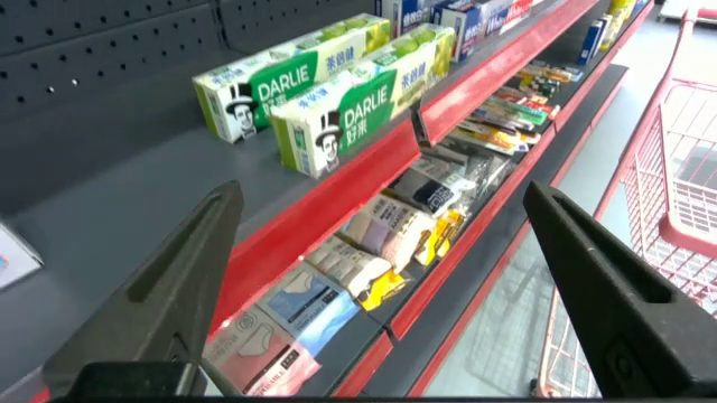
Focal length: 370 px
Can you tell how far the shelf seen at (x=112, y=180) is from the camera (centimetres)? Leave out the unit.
30.4
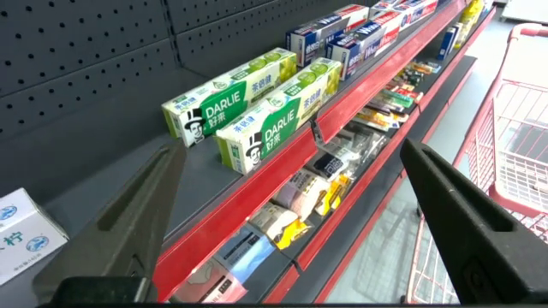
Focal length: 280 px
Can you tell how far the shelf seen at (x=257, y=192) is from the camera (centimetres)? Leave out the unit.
33.0
